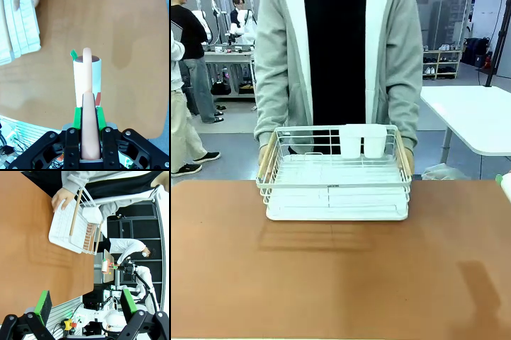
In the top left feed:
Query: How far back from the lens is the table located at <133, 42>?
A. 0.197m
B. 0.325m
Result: B
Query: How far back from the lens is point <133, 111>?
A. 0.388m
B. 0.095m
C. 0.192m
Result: A
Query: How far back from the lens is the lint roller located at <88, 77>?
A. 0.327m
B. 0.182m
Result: B
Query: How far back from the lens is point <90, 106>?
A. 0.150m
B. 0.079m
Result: A
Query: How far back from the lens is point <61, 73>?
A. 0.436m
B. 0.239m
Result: A
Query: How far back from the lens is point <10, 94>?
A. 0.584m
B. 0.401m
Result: A
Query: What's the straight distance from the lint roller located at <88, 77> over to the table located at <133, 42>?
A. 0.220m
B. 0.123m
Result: A
